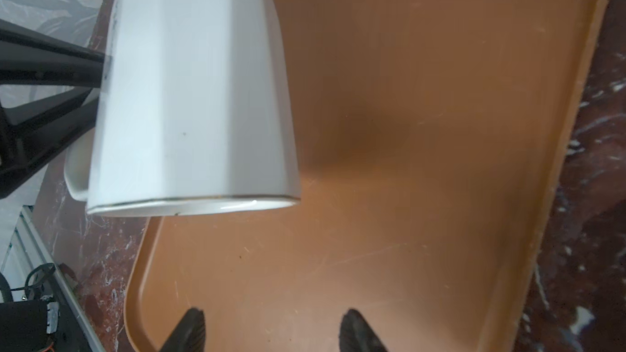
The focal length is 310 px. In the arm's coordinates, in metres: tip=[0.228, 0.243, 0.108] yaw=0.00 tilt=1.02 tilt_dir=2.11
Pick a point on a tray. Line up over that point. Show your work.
Tray: at (457, 109)
Spot straight below the gripper: (379, 299)
Error right in the picture: about 0.053 m
Error up in the picture: about 0.087 m
Picture right, in the arm's axes = (cos(yaw), sin(yaw)) = (cos(0.00), sin(0.00)) = (1.000, 0.000)
Picture up, in the arm's axes = (-sin(yaw), cos(yaw)) = (0.000, 1.000)
Move = error right * picture right + error up * picture up = 0.053 * (1.000, 0.000) + 0.087 * (0.000, 1.000) = (0.053, 0.087) m
Target = tip + move = (0.228, 0.243) + (0.053, 0.087) = (0.281, 0.330) m
Distance to move = sqrt(0.053^2 + 0.087^2) = 0.102 m
Lined up to begin with (within 0.02 m)? 0.102 >= 0.02, so no
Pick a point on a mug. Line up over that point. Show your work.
Mug: at (192, 75)
Spot straight below the gripper: (379, 299)
Error right in the picture: about -0.008 m
Error up in the picture: about 0.073 m
Picture right, in the arm's axes = (cos(yaw), sin(yaw)) = (cos(0.00), sin(0.00)) = (1.000, 0.000)
Picture up, in the arm's axes = (-sin(yaw), cos(yaw)) = (0.000, 1.000)
Move = error right * picture right + error up * picture up = -0.008 * (1.000, 0.000) + 0.073 * (0.000, 1.000) = (-0.008, 0.073) m
Target = tip + move = (0.228, 0.243) + (-0.008, 0.073) = (0.220, 0.316) m
Distance to move = sqrt((-0.008)^2 + 0.073^2) = 0.073 m
Lined up to begin with (within 0.02 m)? 0.073 >= 0.02, so no
